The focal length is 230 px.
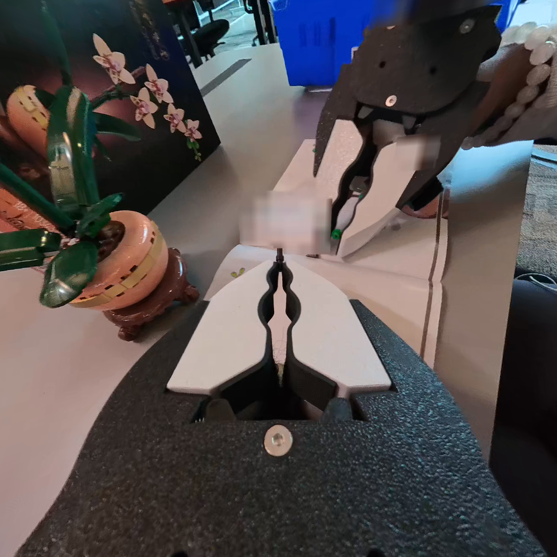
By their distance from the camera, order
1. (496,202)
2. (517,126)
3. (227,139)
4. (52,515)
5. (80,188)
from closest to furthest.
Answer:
1. (52,515)
2. (80,188)
3. (517,126)
4. (496,202)
5. (227,139)

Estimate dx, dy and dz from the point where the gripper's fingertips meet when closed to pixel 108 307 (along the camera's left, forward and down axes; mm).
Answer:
(120, 21, 30)

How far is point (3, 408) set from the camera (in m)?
0.19

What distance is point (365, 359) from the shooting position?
0.233ft

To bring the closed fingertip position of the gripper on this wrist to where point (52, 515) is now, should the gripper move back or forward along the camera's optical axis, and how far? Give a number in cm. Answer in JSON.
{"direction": "back", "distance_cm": 10.1}

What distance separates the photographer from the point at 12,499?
154mm

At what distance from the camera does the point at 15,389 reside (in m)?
0.20

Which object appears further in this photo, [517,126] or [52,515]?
[517,126]

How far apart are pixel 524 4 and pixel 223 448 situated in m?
0.75

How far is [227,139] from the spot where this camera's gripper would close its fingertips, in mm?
331

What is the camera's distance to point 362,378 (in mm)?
66

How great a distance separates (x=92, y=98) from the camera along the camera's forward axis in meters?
0.23

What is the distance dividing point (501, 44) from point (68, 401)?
0.39 metres

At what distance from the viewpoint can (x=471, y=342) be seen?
14.5 centimetres

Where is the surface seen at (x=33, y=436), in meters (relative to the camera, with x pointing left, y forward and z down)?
(0.183, 0.174, 0.118)

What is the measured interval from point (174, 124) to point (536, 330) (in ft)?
1.54

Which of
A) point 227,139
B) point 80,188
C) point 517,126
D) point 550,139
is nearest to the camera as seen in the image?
point 80,188

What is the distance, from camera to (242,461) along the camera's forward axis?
4.7 cm

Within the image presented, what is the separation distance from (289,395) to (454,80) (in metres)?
0.20

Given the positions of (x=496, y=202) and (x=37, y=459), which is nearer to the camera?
(x=37, y=459)

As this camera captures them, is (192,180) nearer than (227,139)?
Yes

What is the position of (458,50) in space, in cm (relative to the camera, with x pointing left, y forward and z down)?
(-9.6, 12.5, -12.2)

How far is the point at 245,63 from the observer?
0.59 meters

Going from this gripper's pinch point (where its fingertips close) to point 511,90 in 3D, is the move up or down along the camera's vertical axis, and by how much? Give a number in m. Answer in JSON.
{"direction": "up", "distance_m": 0.115}

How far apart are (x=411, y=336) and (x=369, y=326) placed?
0.09 metres

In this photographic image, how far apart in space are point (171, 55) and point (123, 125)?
4.07 inches

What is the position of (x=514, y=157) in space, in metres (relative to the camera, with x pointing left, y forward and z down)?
(-0.221, 0.219, -0.113)
